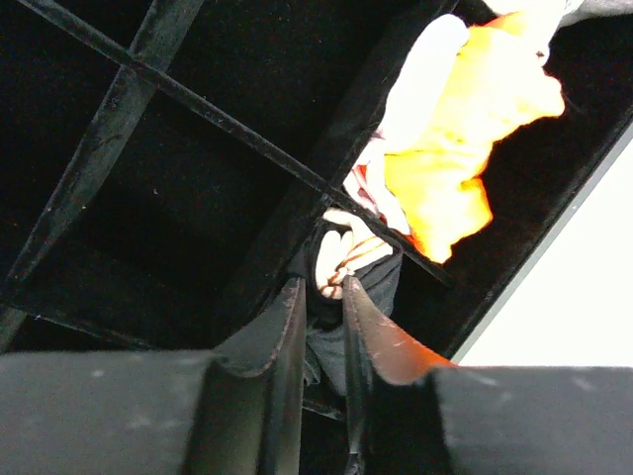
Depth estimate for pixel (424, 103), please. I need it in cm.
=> 13.0 centimeters
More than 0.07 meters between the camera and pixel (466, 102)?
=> yep
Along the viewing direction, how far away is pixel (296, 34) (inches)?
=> 6.7 inches
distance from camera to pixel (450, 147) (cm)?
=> 15.0 centimeters
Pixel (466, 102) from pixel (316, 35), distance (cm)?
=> 8.0 centimeters
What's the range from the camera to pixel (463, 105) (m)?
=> 0.131 meters
